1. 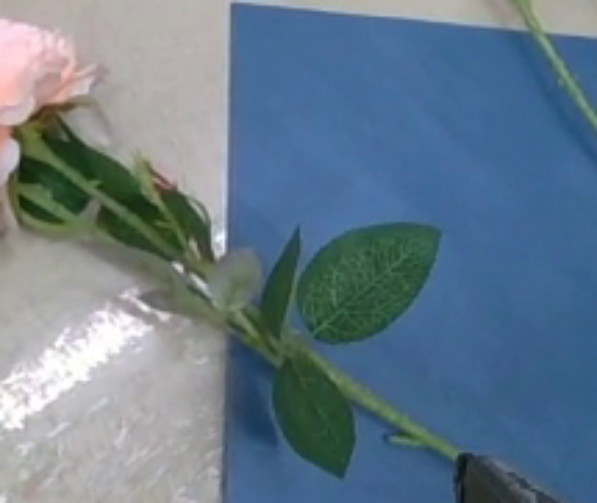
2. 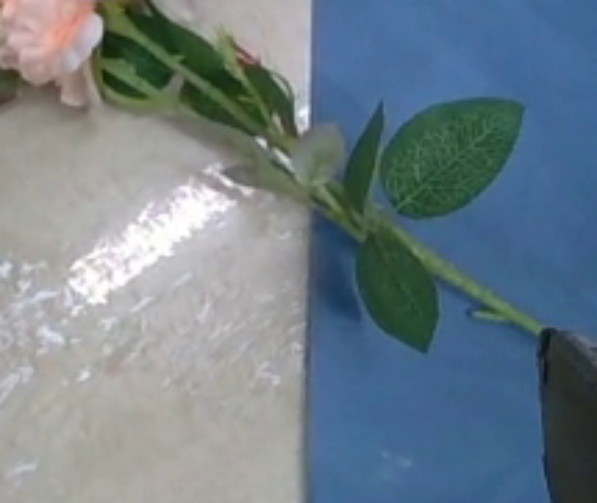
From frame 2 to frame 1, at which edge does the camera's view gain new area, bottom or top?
Top
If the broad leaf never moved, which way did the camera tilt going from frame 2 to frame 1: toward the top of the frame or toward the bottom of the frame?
Toward the top of the frame
